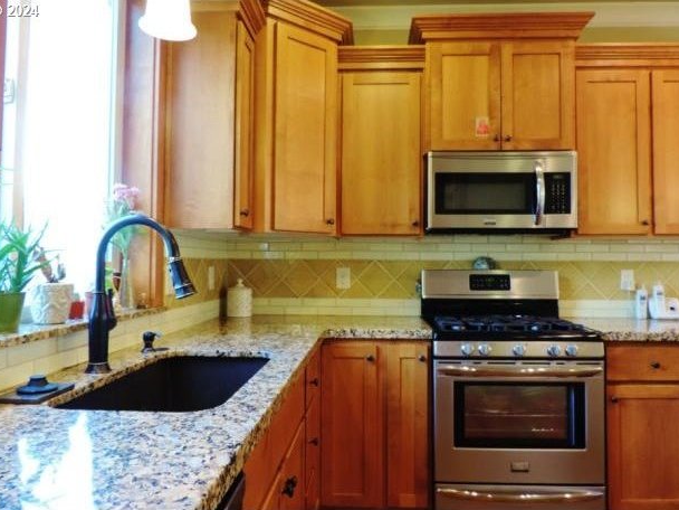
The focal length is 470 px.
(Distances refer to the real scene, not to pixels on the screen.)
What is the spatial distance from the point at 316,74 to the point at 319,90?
0.26 ft

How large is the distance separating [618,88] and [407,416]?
2.00 m

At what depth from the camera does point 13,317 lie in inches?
47.6

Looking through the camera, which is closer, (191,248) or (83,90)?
(83,90)

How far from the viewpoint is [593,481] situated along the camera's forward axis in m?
2.07

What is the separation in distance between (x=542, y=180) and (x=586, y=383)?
0.96 m

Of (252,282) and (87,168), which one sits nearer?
(87,168)

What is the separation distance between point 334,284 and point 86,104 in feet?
5.05

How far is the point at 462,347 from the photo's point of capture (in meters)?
2.08

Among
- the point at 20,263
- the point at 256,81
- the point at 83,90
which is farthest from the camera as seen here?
the point at 256,81

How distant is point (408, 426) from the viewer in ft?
7.10

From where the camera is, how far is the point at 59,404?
3.50 feet

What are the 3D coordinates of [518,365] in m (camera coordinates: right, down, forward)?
(0.80, 0.49, 2.06)

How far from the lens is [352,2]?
2.78m

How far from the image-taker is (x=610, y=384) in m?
2.08

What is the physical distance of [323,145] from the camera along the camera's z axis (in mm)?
2339

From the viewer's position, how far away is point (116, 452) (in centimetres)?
76

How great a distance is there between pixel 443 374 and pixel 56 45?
1958mm

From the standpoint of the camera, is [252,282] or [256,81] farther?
[252,282]

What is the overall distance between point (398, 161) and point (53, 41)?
1560 mm

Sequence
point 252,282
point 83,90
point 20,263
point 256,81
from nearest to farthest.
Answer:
1. point 20,263
2. point 83,90
3. point 256,81
4. point 252,282

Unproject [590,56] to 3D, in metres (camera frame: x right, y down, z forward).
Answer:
(1.31, -1.04, 2.43)

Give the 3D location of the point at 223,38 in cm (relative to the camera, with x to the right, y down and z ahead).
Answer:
(-49, -92, 198)
